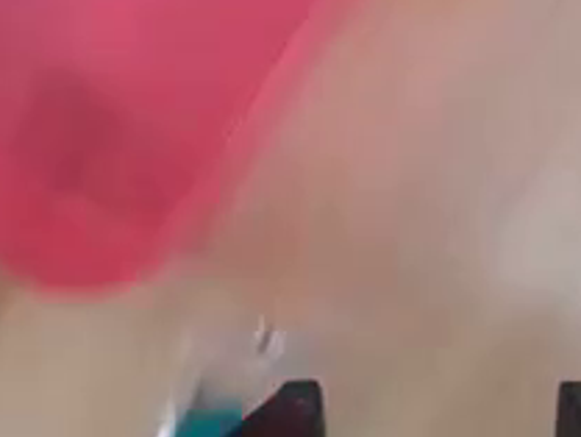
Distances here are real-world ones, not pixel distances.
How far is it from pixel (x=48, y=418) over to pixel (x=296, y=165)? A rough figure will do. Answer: roughly 9 cm
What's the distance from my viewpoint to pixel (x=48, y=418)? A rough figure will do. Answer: roughly 24 cm
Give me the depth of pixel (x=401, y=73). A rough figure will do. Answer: roughly 23 cm
